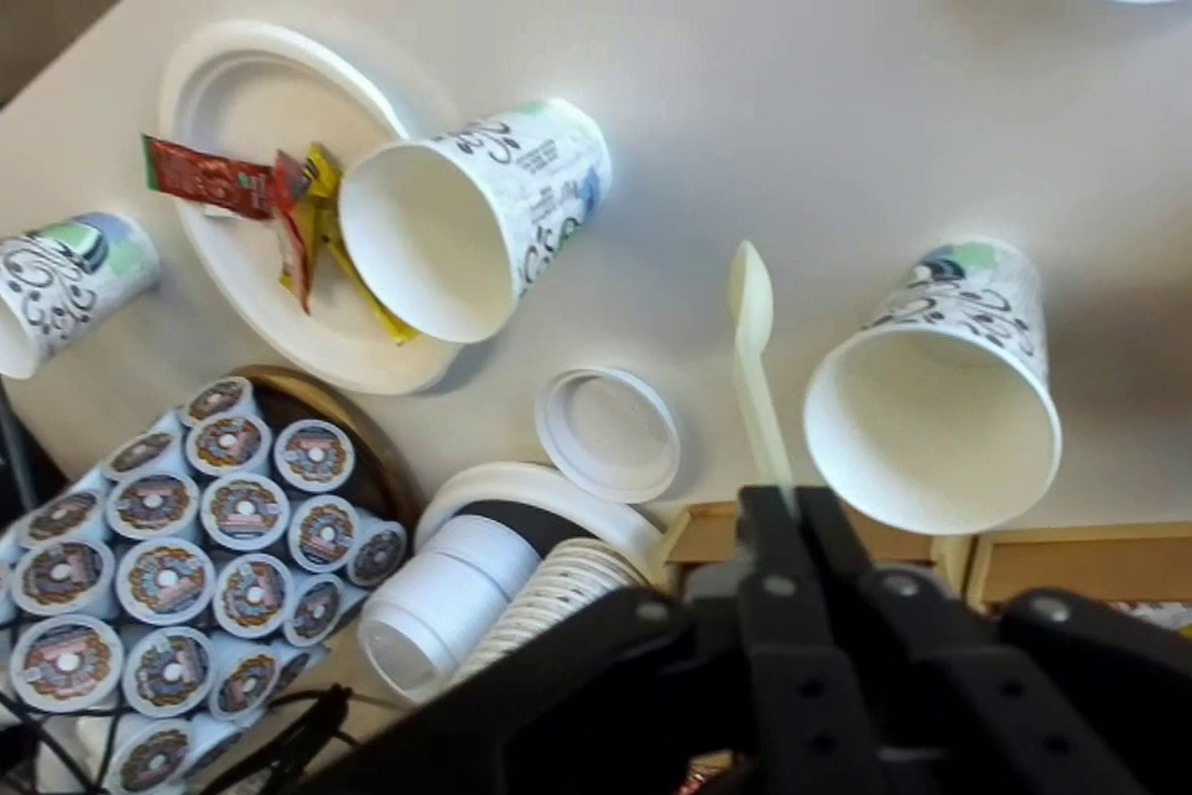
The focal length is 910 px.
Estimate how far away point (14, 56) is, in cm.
202.2
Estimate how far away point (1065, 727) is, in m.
0.091
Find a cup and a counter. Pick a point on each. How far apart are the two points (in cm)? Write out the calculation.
Cup: at (943, 401), depth ≈ 40.3 cm
Counter: at (800, 136), depth ≈ 40.0 cm
Gap across the image ≈ 13.3 cm
Depth gap = 40.3 - 40.0 = 0.3 cm
Total distance = √(gap across the image² + depth gap²) = √(13.3² + 0.3²) = 13.3 cm
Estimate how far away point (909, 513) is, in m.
0.357
